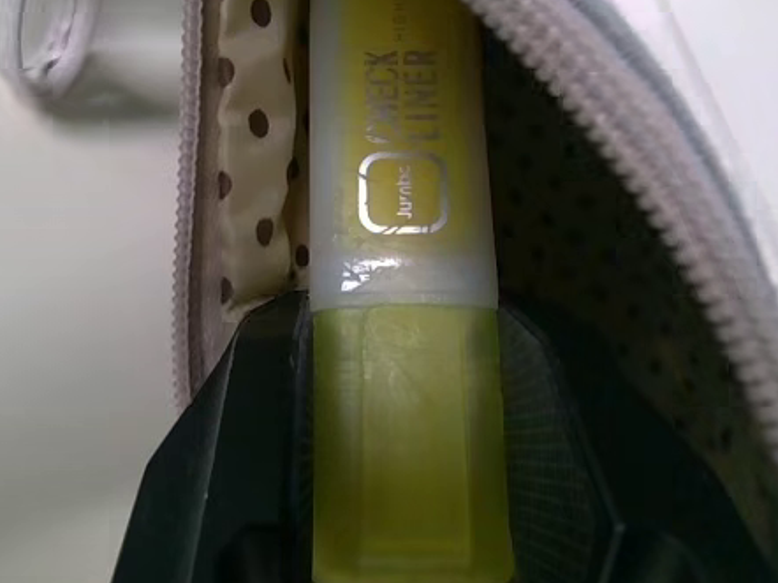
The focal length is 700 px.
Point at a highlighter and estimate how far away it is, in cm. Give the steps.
Pixel: (402, 284)
Edges: (311, 236), (492, 233)
Apparent span = √((492 - 311)² + (236 - 233)²) = 181 px
Actual span ≈ 2.4 cm
Distance = focal length · actual span / apparent span = 700 · 2.4 / 181 = 9.3 cm
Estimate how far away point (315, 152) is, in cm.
9.6
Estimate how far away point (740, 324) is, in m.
0.063
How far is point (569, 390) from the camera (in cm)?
6.9
